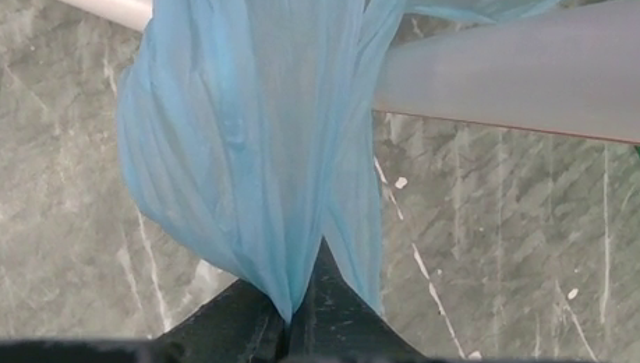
* **greater camera distance (the spot at [458, 176], the spot at [629, 31]):** The spot at [458, 176]
* **the spot at [566, 166] z distance from camera:** 38 cm
* **d(the spot at [168, 271], the spot at [458, 176]):** 18 cm
